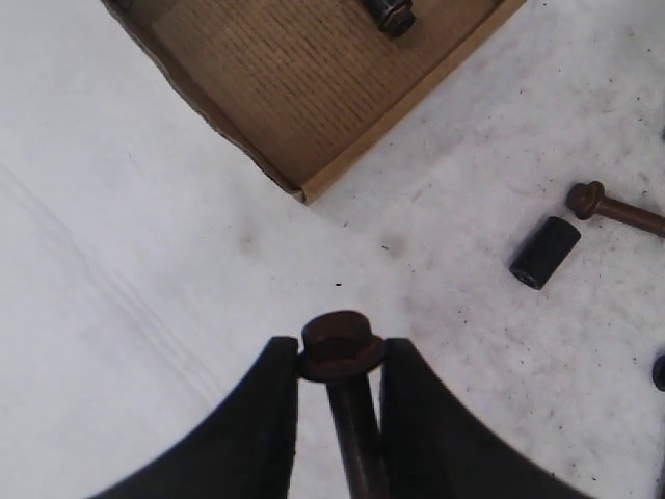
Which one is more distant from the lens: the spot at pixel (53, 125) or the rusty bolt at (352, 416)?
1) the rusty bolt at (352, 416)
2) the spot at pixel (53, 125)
2
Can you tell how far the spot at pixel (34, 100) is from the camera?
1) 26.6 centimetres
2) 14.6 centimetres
1
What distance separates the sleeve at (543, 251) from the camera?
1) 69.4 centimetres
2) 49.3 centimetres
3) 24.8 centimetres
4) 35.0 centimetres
3
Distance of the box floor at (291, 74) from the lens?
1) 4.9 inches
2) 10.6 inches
2
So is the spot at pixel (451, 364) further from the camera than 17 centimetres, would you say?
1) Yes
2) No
1
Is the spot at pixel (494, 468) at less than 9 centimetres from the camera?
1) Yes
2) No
1
